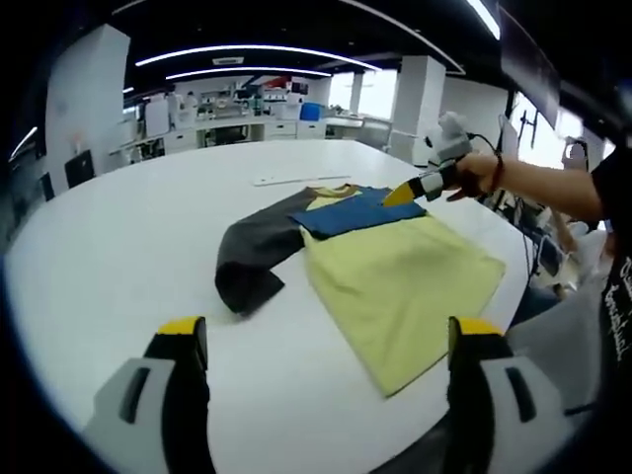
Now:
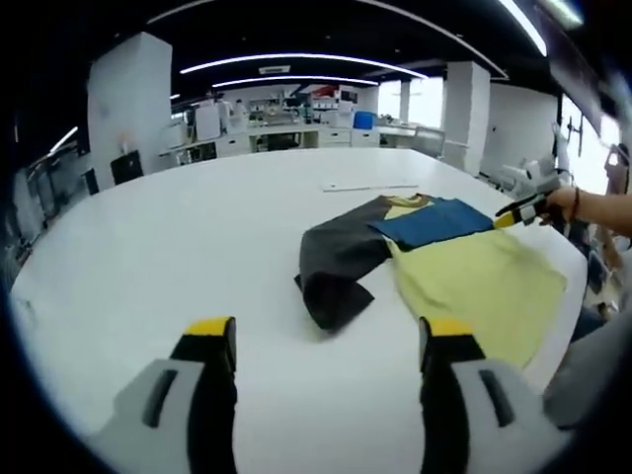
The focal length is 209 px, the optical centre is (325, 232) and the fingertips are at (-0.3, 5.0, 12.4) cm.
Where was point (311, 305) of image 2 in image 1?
[224, 292]
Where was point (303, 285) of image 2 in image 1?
[215, 274]
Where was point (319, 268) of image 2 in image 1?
[233, 258]
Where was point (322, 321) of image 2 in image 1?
[233, 305]
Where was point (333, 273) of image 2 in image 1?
[246, 262]
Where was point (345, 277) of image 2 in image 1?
[257, 267]
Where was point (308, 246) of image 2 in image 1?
[228, 239]
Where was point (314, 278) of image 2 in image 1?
[225, 268]
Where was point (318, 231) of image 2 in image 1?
[241, 224]
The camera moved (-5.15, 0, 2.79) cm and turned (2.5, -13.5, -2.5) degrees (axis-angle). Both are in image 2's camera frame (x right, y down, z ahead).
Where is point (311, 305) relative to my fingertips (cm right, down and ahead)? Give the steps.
Same point in image 1: (224, 292)
Lens distortion: too large to triangulate
Estimated depth ~ 19.3 cm
Right of the camera ~ -1.3 cm
Down from the camera ~ 7.0 cm
Offset = (right, down, depth) - fingertips = (-1.3, 7.0, 19.3) - (-0.3, 5.0, 12.4) = (-1.0, 2.0, 6.9) cm
Between the fingers? no
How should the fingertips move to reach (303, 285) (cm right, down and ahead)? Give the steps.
Same point in image 1: (215, 274)
Lens distortion: too large to triangulate
Estimated depth ~ 20.0 cm
Right of the camera = (x - centre x) * depth / focal length = (303 - 325) * 20.0 / 209 = -2.1 cm
Down from the camera = (y - centre y) * depth / focal length = (285 - 232) * 20.0 / 209 = 5.1 cm
Offset = (right, down, depth) - fingertips = (-2.1, 5.1, 20.0) - (-0.3, 5.0, 12.4) = (-1.8, 0.1, 7.6) cm
Between the fingers? no
